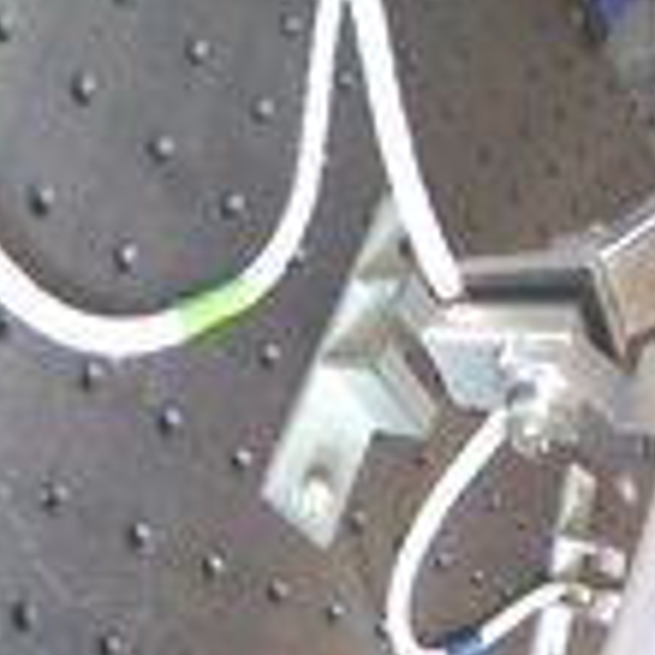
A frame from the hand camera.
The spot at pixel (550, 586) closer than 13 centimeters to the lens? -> no
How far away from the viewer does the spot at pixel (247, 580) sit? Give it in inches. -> around 7.1 inches
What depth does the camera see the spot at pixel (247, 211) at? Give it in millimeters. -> around 181 millimeters
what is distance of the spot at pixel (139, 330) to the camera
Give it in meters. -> around 0.152 meters
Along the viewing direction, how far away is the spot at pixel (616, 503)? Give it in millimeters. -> around 336 millimeters
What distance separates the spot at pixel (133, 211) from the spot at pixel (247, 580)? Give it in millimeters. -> around 87 millimeters
